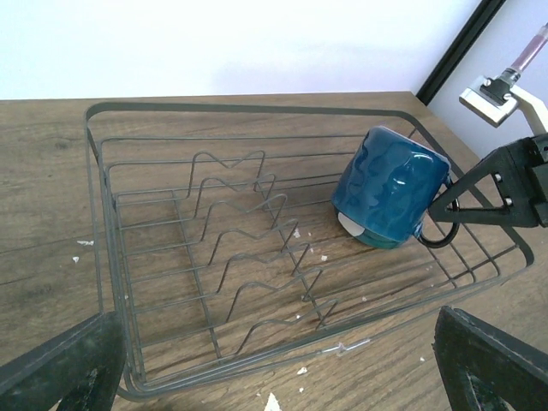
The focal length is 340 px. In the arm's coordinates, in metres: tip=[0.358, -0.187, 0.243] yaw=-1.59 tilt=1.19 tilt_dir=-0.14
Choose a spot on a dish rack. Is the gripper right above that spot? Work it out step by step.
Dish rack: at (238, 277)
Spot straight below the gripper: below the image
Offset right in the image ~ 0.024 m
Offset up in the image ~ 0.148 m
Image right, in the arm's axes = (cos(yaw), sin(yaw)) = (cos(-1.59), sin(-1.59)) = (-0.019, -1.000)
Image up, in the arm's axes = (-sin(yaw), cos(yaw)) = (1.000, -0.019)
Move = offset right * image right + offset up * image up = 0.024 * (-0.019, -1.000) + 0.148 * (1.000, -0.019) = (0.148, -0.027) m
New position = tip + move = (0.358, -0.187) + (0.148, -0.027) = (0.506, -0.214) m
Length of the move = sqrt(0.148**2 + (-0.027)**2) = 0.150 m
Lined up (within 0.02 m)? 0.150 >= 0.02, so no
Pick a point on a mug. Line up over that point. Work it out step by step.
Mug: at (392, 179)
Spot straight below the gripper: below the image
Offset right in the image ~ 0.127 m
Offset up in the image ~ 0.178 m
Image right, in the arm's axes = (cos(yaw), sin(yaw)) = (cos(-1.59), sin(-1.59)) = (-0.019, -1.000)
Image up, in the arm's axes = (-sin(yaw), cos(yaw)) = (1.000, -0.019)
Move = offset right * image right + offset up * image up = 0.127 * (-0.019, -1.000) + 0.178 * (1.000, -0.019) = (0.176, -0.130) m
New position = tip + move = (0.358, -0.187) + (0.176, -0.130) = (0.534, -0.317) m
Length of the move = sqrt(0.176**2 + (-0.130)**2) = 0.219 m
Lined up to begin with (within 0.02 m)? 0.219 >= 0.02, so no
